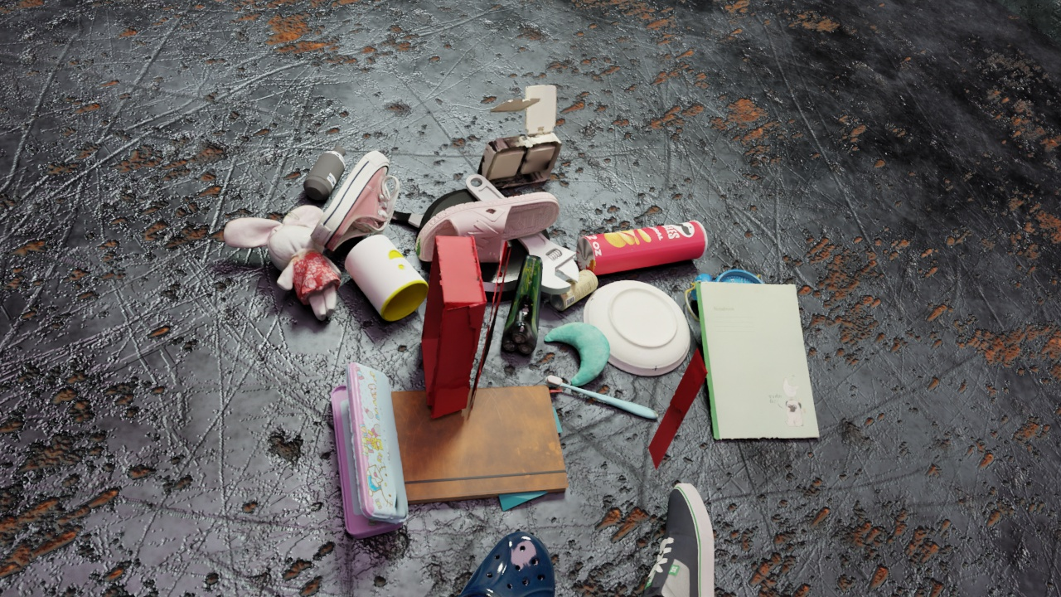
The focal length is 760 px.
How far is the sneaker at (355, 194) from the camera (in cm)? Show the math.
Edges: (388, 159), (320, 251)
Actual size parallel to the image plane ≈ 17.5 cm
Size in the image = √((388 − 320)² + (251 − 159)²) = 114 px
Distance = focal length × actual size / size in the image = 760 × 17.5 / 114 = 116.7 cm
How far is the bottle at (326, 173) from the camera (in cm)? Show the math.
Edges: (341, 147), (310, 199)
Actual size parallel to the image plane ≈ 10.1 cm
Size in the image = √((341 − 310)² + (199 − 147)²) = 61 px
Distance = focal length × actual size / size in the image = 760 × 10.1 / 61 = 125.8 cm
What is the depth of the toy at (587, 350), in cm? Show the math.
Edges: (564, 324), (597, 376)
Actual size parallel to the image plane ≈ 9.6 cm
Size in the image = √((597 − 564)² + (376 − 324)²) = 62 px
Distance = focal length × actual size / size in the image = 760 × 9.6 / 62 = 117.7 cm
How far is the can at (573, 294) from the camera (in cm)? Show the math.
Edges: (554, 308), (594, 274)
Actual size parallel to the image plane ≈ 8.6 cm
Size in the image = √((594 − 554)² + (308 − 274)²) = 52 px
Distance = focal length × actual size / size in the image = 760 × 8.6 / 52 = 125.7 cm
